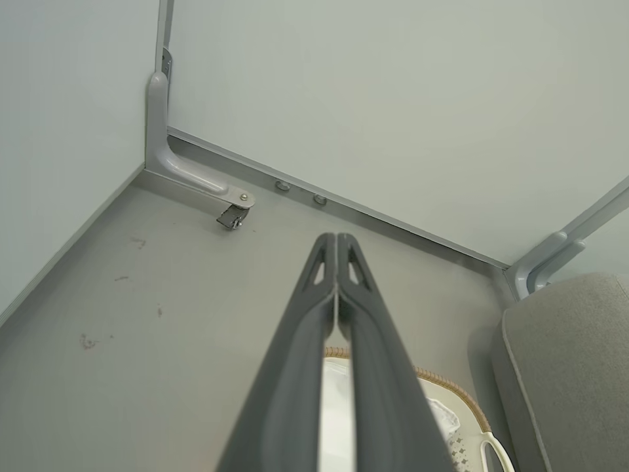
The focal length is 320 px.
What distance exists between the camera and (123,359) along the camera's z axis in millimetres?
456

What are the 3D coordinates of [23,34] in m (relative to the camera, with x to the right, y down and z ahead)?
(-0.235, -0.162, 0.243)

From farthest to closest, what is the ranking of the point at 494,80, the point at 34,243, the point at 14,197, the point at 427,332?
the point at 427,332 > the point at 494,80 > the point at 34,243 > the point at 14,197

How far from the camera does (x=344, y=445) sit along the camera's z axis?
1.420ft

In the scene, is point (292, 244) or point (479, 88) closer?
point (479, 88)

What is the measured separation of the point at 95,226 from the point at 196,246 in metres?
0.17

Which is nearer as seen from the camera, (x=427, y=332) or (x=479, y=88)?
(x=479, y=88)

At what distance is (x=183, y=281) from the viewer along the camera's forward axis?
56.5cm

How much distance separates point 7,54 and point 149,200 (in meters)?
0.43

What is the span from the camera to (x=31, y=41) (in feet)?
0.83

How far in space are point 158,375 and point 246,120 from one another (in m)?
0.49

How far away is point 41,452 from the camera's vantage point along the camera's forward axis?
36.3cm

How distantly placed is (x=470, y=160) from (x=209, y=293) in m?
0.59

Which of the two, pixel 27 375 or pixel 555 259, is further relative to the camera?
pixel 555 259

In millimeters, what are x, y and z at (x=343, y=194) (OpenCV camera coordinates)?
(70, -100, 756)

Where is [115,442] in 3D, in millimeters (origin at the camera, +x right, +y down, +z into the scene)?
(-246, 256, 395)

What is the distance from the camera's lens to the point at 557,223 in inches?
29.22

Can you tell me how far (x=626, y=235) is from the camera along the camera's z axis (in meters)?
0.74

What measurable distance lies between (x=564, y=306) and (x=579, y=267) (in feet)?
1.44

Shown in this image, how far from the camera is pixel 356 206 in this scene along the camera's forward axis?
780 mm

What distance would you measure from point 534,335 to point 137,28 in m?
0.78

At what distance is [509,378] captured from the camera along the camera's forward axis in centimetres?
57.5

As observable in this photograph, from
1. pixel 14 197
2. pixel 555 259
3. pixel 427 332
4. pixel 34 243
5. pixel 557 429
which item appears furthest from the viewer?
pixel 555 259
